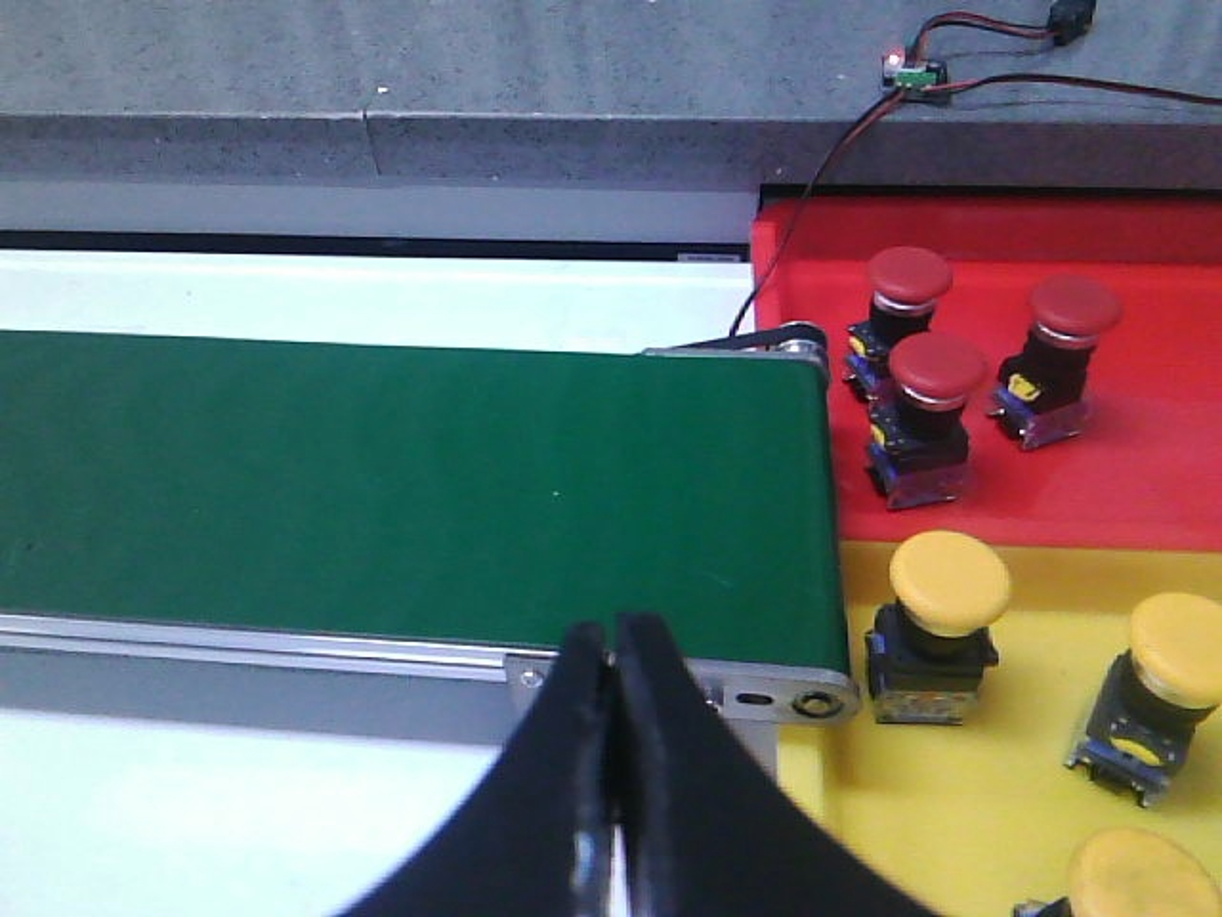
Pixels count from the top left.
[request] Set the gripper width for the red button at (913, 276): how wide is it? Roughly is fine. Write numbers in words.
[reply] thirty-five millimetres
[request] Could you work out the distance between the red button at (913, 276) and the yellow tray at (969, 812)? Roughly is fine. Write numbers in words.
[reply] two hundred twenty-three millimetres
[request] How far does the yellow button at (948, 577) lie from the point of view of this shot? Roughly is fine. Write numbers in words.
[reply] three hundred five millimetres
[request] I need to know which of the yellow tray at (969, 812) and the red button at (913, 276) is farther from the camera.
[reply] the red button
